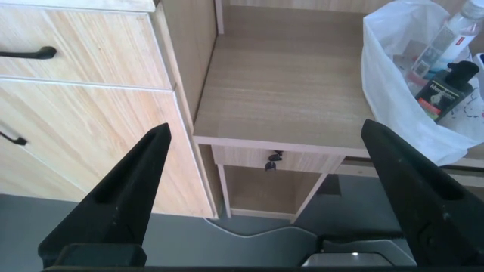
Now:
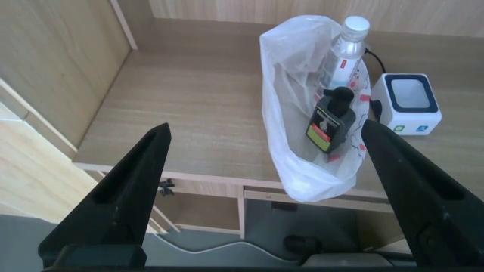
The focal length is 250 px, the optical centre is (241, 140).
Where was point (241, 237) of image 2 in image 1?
[291, 222]
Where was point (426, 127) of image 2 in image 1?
out of view
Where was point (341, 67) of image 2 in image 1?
[456, 44]
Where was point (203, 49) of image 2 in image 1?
[286, 34]
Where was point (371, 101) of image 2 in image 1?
hidden
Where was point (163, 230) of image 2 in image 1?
[216, 215]
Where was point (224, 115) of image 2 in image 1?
[325, 94]
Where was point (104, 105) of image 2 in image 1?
[208, 84]
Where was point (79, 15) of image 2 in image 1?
out of view
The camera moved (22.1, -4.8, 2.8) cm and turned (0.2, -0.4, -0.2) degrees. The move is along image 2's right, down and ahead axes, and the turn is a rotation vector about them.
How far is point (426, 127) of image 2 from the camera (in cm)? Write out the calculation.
In image 1: out of view, so can't triangulate
Depth by eye: about 47.1 cm
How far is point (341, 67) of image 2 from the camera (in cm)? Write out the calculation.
In image 1: (456, 44)
Lens distortion: small
Without the rotation = (456, 44) rotated by (-0.2, 0.4, 0.2) degrees = (459, 45)
Parallax in x = 459 - 341 = 118 px
Pixels from centre = 459 - 241 = 218 px
Depth = (focal length * move right - pixels from centre * move ahead) / parallax = (250 * 22.1 - 218 * 2.8) / 118 = (5525 - 610.4) / 118 = 4914.6 / 118 = 41.6 cm
